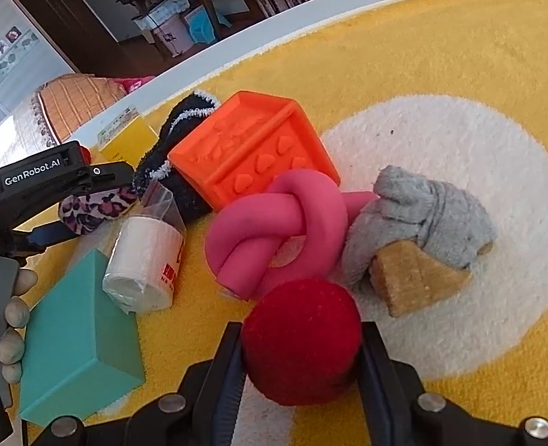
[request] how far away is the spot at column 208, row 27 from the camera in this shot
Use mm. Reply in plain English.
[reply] Approximately 2626 mm.
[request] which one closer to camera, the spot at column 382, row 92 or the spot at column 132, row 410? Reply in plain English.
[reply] Closer: the spot at column 132, row 410
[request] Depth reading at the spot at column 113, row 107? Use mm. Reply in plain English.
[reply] About 559 mm from the camera.
